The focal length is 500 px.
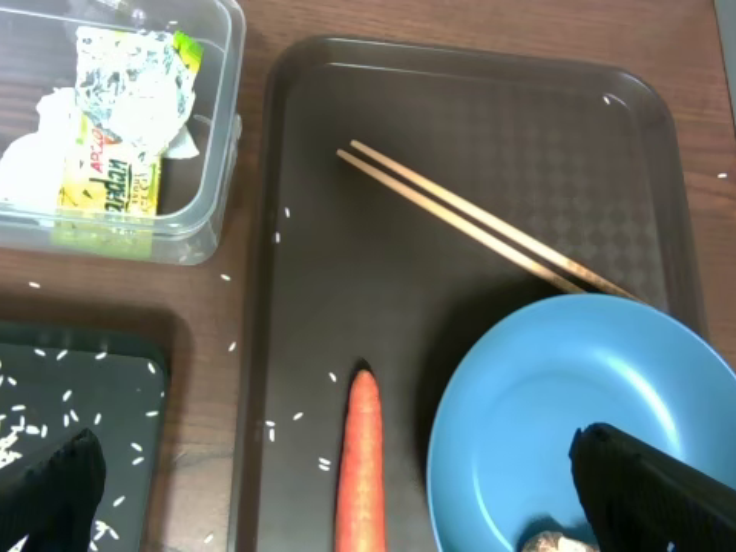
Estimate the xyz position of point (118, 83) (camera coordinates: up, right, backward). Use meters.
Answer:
(0.103, -0.133, -0.257)

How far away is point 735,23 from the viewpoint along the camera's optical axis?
0.420 metres

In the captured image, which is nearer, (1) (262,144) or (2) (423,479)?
(2) (423,479)

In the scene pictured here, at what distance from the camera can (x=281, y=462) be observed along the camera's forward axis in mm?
286

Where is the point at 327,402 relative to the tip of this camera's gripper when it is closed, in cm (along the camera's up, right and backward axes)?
(-4.2, -1.8, -20.4)

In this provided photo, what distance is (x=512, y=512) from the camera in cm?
29.7

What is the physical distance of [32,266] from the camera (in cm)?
29.2

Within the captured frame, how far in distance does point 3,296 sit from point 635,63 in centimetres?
48.8

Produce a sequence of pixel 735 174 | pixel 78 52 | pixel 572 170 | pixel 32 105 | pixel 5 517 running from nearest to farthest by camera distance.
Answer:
pixel 5 517, pixel 78 52, pixel 32 105, pixel 572 170, pixel 735 174

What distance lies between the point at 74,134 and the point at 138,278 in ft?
0.301

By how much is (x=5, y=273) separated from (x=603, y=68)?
17.49 inches

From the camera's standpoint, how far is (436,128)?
14.16 inches

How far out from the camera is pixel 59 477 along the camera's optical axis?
3.06 inches

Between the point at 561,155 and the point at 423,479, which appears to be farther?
the point at 561,155

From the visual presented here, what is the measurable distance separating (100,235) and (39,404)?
11.0cm

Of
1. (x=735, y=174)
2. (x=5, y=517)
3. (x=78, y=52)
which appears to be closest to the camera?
(x=5, y=517)

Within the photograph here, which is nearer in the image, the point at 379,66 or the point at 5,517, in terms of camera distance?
the point at 5,517

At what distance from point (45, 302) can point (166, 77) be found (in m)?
0.156

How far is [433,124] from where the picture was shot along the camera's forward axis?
0.360 m

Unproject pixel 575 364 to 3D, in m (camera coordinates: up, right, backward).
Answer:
(-0.056, 0.131, -0.322)

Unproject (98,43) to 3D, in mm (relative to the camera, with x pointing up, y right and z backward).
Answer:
(125, -145, -258)

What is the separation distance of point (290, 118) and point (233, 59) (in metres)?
0.097

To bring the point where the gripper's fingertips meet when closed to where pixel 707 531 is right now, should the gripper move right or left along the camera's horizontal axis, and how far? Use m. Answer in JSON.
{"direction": "right", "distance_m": 0.050}

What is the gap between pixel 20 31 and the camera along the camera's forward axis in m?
0.322

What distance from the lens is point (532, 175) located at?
36.3 centimetres

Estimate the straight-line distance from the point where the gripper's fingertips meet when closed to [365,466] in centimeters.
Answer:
19.5

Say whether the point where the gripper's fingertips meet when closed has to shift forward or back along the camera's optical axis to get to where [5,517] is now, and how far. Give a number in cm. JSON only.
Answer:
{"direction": "back", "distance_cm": 3.0}
